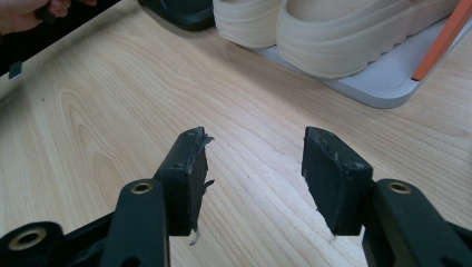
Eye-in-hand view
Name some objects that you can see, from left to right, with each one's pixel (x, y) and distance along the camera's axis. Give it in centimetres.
beige slipper: [248, 23]; 23.4 cm
beige slipper: [328, 39]; 18.3 cm
white shoe rack: [386, 82]; 19.8 cm
orange stick: [424, 63]; 18.3 cm

